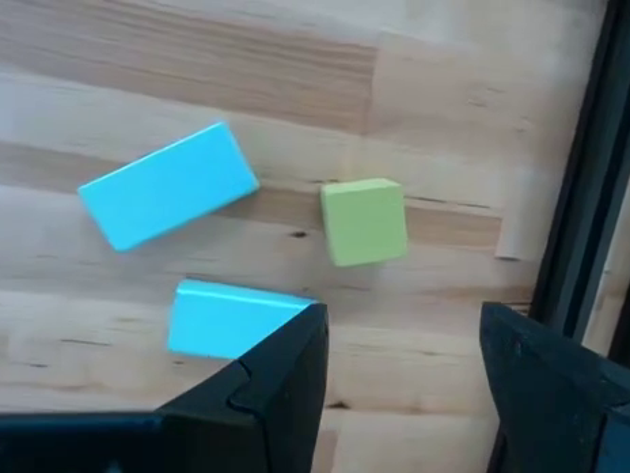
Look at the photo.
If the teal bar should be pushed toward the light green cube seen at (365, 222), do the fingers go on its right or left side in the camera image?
left
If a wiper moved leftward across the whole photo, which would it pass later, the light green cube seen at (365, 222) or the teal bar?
the teal bar
